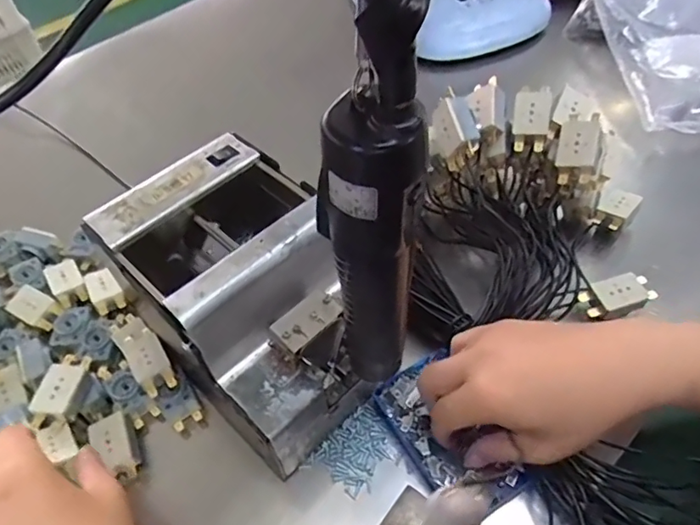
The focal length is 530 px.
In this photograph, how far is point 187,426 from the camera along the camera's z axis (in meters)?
0.40

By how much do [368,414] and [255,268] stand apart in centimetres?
15.5

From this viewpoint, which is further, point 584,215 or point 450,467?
point 584,215

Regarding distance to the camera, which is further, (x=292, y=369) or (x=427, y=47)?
(x=427, y=47)

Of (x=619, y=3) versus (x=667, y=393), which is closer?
(x=667, y=393)

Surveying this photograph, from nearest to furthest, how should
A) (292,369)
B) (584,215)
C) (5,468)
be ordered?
(5,468)
(292,369)
(584,215)

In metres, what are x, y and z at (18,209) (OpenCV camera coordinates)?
(-0.446, -0.071, 0.709)

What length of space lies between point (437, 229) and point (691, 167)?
0.34 m

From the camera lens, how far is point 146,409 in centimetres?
40.6

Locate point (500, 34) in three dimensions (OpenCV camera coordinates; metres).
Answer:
(0.203, -0.309, 0.719)

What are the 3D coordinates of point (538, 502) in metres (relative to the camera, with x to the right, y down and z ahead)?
(0.123, 0.157, 0.343)

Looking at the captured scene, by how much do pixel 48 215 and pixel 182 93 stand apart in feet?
0.88

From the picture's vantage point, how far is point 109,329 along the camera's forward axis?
17.36 inches

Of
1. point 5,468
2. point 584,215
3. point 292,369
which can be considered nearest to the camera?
point 5,468

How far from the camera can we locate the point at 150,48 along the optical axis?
2.283ft

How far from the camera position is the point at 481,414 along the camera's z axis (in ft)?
1.06

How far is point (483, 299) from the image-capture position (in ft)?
1.62

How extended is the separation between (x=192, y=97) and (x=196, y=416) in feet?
1.29

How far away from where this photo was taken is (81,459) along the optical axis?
1.120ft

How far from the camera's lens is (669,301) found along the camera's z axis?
2.391 feet

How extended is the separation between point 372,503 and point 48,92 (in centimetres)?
64.1

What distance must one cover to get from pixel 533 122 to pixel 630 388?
0.22m

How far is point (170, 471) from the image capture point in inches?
15.11
